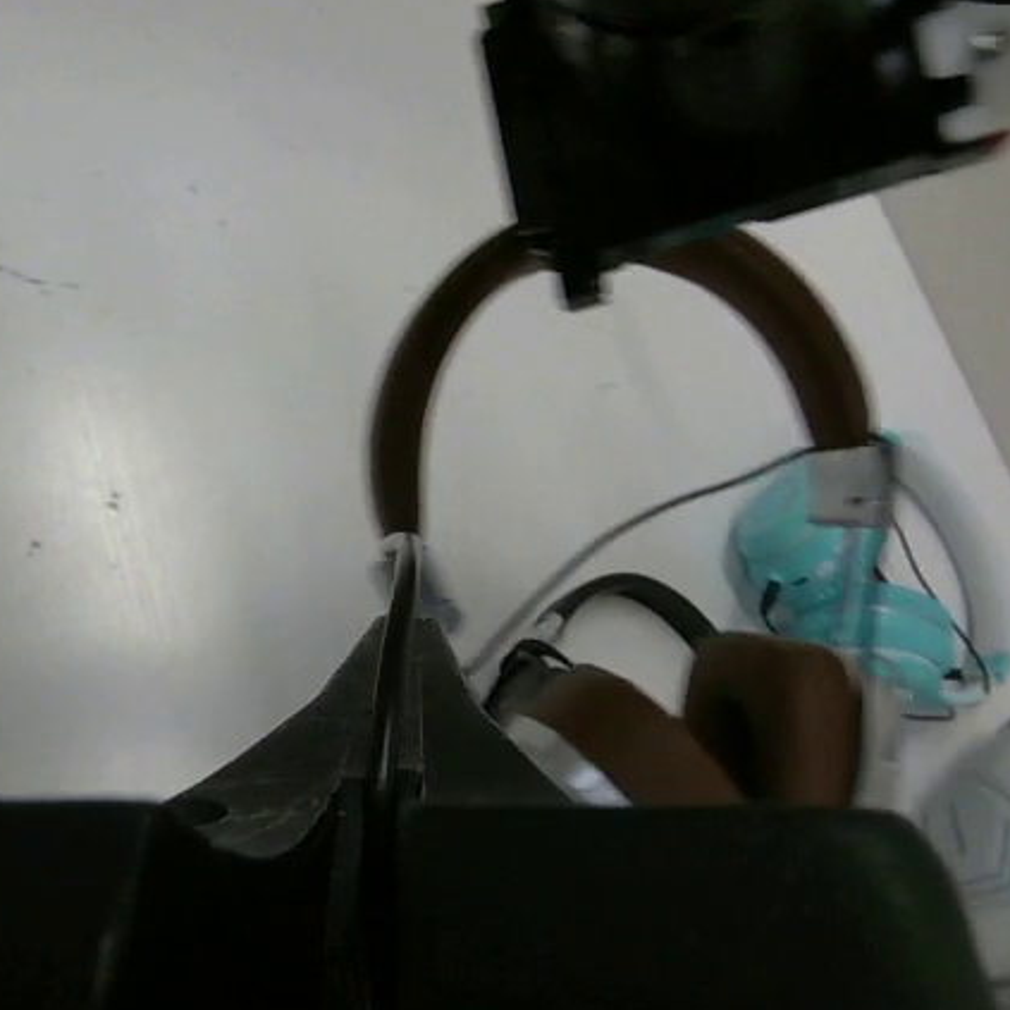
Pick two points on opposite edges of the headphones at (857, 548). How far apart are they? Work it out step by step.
Real size: about 17.8 cm
Opposite edges: (786, 469), (986, 694)
Size in the image = sqrt((986 - 786)^2 + (694 - 469)^2) = 301 px
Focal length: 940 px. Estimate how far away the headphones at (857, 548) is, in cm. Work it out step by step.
Distance from the camera = focal length * real size / size in the image = 940 * 17.8 / 301 = 55.6 cm
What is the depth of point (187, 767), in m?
0.414
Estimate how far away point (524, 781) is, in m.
0.083
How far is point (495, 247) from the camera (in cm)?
24.7
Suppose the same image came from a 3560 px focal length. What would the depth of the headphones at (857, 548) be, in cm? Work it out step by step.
Distance from the camera = focal length * real size / size in the image = 3560 * 17.8 / 301 = 210.5 cm
